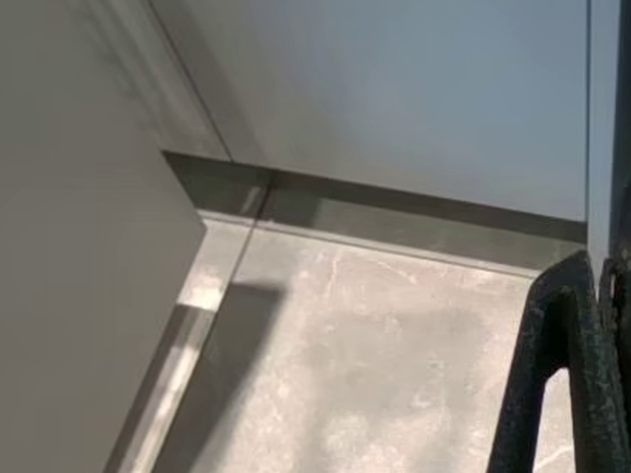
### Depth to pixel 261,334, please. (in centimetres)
91.9 centimetres.

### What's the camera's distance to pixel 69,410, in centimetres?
73.6 centimetres.

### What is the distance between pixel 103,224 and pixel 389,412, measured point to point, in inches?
11.1 inches.

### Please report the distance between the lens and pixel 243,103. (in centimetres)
82.1 centimetres.

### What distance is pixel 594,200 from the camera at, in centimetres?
76.1 centimetres.

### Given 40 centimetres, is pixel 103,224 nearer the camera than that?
No.

